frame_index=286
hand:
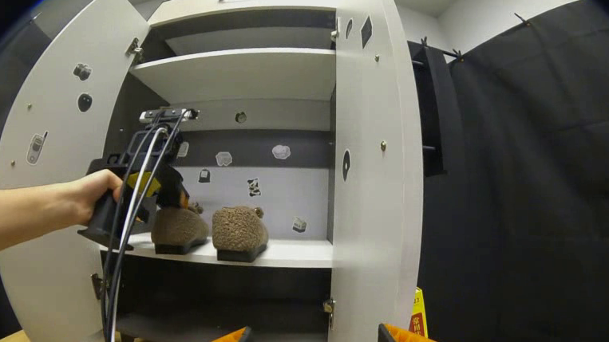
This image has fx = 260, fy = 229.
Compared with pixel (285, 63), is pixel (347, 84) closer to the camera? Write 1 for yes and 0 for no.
1
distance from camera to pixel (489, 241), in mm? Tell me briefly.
The z-distance from the camera to pixel (489, 241) is 735 millimetres.
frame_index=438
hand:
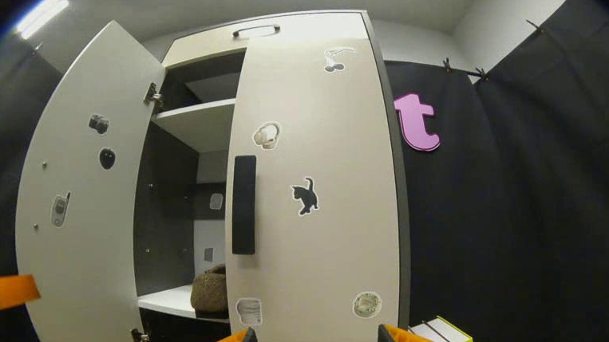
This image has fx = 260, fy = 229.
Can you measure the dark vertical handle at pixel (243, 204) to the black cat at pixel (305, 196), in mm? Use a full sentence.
The real-world distance between the dark vertical handle at pixel (243, 204) and the black cat at pixel (305, 196) is approximately 89 millimetres.
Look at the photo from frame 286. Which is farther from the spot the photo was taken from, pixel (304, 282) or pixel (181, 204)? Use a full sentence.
In terms of distance to the camera, between pixel (304, 282) and pixel (181, 204) the larger belongs to pixel (304, 282).
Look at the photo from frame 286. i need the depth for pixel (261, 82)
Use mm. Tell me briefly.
The camera is separated from pixel (261, 82) by 624 millimetres.
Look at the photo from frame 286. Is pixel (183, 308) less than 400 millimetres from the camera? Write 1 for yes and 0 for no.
0
